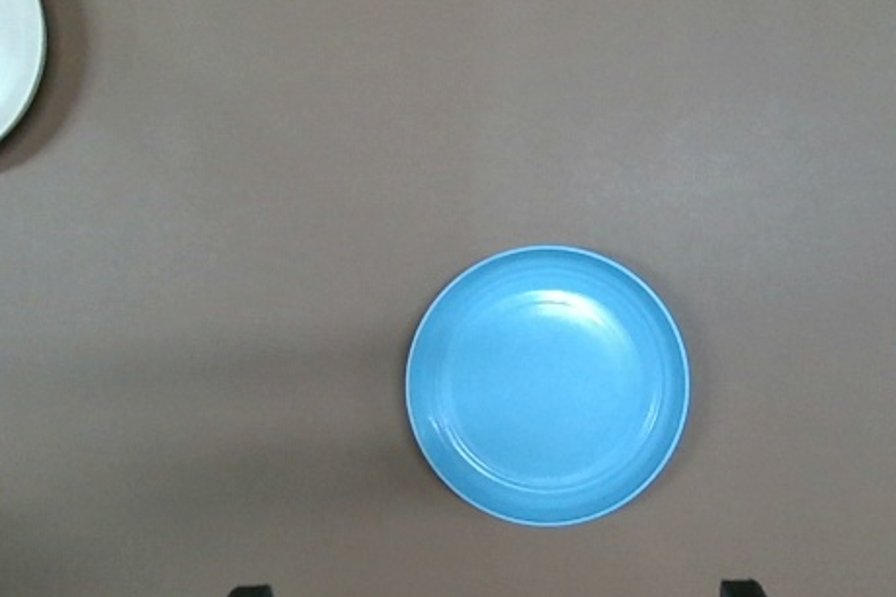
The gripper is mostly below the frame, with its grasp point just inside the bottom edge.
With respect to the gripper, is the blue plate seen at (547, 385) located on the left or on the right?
Right
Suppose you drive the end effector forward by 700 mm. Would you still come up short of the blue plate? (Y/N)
N
